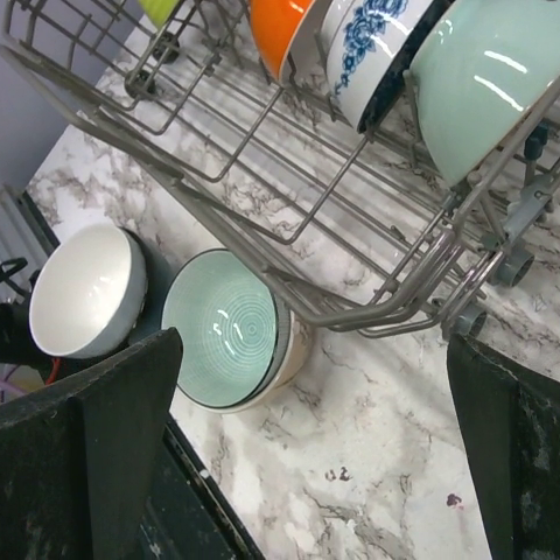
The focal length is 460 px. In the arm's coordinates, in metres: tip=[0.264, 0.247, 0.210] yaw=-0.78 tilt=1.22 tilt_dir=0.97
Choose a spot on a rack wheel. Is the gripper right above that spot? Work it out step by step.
Rack wheel: at (469, 323)
Where the gripper would land: (446, 387)
Gap right in the picture ~ 0.025 m
Gap up in the picture ~ 0.036 m
Picture right, in the arm's axes = (cos(yaw), sin(yaw)) = (cos(-0.78), sin(-0.78)) = (0.711, -0.703)
Picture up, in the arm's axes = (-sin(yaw), cos(yaw)) = (0.703, 0.711)
Move = gap right * picture right + gap up * picture up = 0.025 * (0.711, -0.703) + 0.036 * (0.703, 0.711) = (0.043, 0.008) m
Goal = tip + move = (0.264, 0.247) + (0.043, 0.008) = (0.307, 0.255) m
Distance to move = sqrt(0.043**2 + 0.008**2) = 0.044 m
Lined up (within 0.02 m)? 0.044 >= 0.02, so no
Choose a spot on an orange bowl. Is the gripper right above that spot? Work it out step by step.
Orange bowl: at (285, 26)
Where the gripper would land: (446, 387)
Gap right in the picture ~ -0.059 m
Gap up in the picture ~ 0.230 m
Picture right, in the arm's axes = (cos(yaw), sin(yaw)) = (cos(-0.78), sin(-0.78)) = (0.711, -0.703)
Picture up, in the arm's axes = (-sin(yaw), cos(yaw)) = (0.703, 0.711)
Move = gap right * picture right + gap up * picture up = -0.059 * (0.711, -0.703) + 0.230 * (0.703, 0.711) = (0.120, 0.205) m
Goal = tip + move = (0.264, 0.247) + (0.120, 0.205) = (0.384, 0.452) m
Distance to move = sqrt(0.120**2 + 0.205**2) = 0.238 m
Lined up (within 0.02 m)? 0.238 >= 0.02, so no
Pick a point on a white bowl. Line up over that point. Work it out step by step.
White bowl: at (90, 286)
Where the gripper would land: (446, 387)
Gap right in the picture ~ -0.311 m
Gap up in the picture ~ 0.103 m
Picture right, in the arm's axes = (cos(yaw), sin(yaw)) = (cos(-0.78), sin(-0.78)) = (0.711, -0.703)
Picture up, in the arm's axes = (-sin(yaw), cos(yaw)) = (0.703, 0.711)
Move = gap right * picture right + gap up * picture up = -0.311 * (0.711, -0.703) + 0.103 * (0.703, 0.711) = (-0.149, 0.292) m
Goal = tip + move = (0.264, 0.247) + (-0.149, 0.292) = (0.115, 0.539) m
Distance to move = sqrt((-0.149)**2 + 0.292**2) = 0.328 m
Lined up already (within 0.02 m)? 0.328 >= 0.02, so no
